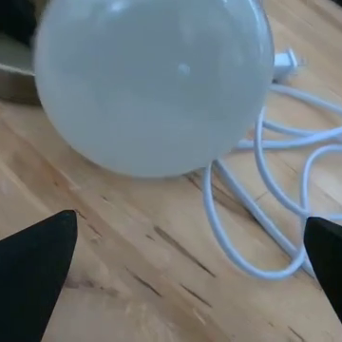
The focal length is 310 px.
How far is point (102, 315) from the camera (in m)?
0.124
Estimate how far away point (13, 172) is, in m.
0.142
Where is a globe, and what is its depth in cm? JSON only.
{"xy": [154, 85], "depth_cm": 11.4}
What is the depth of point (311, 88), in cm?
28.0
